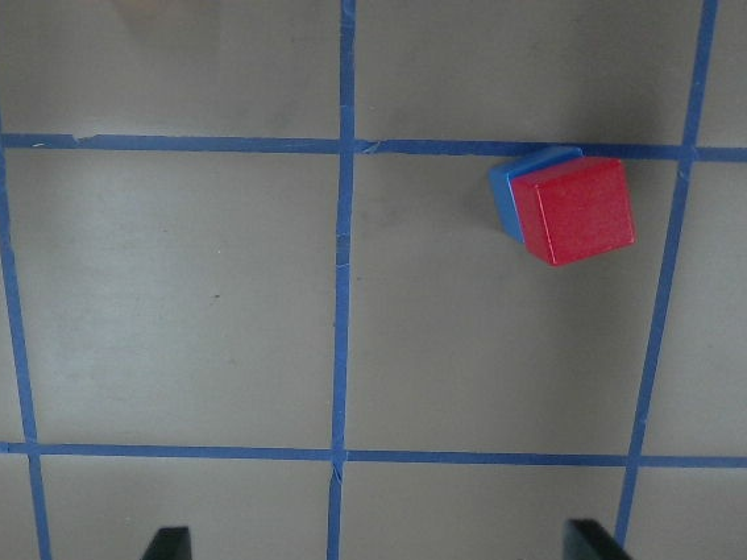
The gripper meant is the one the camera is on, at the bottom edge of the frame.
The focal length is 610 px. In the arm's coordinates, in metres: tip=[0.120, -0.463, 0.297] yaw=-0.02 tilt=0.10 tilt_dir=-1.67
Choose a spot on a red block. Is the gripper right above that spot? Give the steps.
Red block: pixel (572, 204)
Spot straight below the gripper: (347, 307)
Error right in the picture ≈ 0.125 m
Error up in the picture ≈ 0.076 m
Picture right, in the arm's axes = (cos(yaw), sin(yaw)) = (cos(-0.02), sin(-0.02)) = (1.000, -0.020)
Picture up, in the arm's axes = (-sin(yaw), cos(yaw)) = (0.020, 1.000)
Move = error right · picture right + error up · picture up = 0.125 · (1.000, -0.020) + 0.076 · (0.020, 1.000) = (0.127, 0.073) m
New position = tip + move = (0.120, -0.463) + (0.127, 0.073) = (0.247, -0.390) m
Distance to move = √(0.127² + 0.073²) = 0.146 m
Lined up (within 0.02 m)? 0.146 ≥ 0.02, so no
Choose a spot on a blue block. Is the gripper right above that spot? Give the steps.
Blue block: pixel (550, 157)
Spot straight below the gripper: (347, 307)
Error right in the picture ≈ 0.128 m
Error up in the picture ≈ 0.103 m
Picture right, in the arm's axes = (cos(yaw), sin(yaw)) = (cos(-0.02), sin(-0.02)) = (1.000, -0.020)
Picture up, in the arm's axes = (-sin(yaw), cos(yaw)) = (0.020, 1.000)
Move = error right · picture right + error up · picture up = 0.128 · (1.000, -0.020) + 0.103 · (0.020, 1.000) = (0.130, 0.100) m
New position = tip + move = (0.120, -0.463) + (0.130, 0.100) = (0.250, -0.363) m
Distance to move = √(0.130² + 0.100²) = 0.164 m
Lined up (within 0.02 m)? 0.164 ≥ 0.02, so no
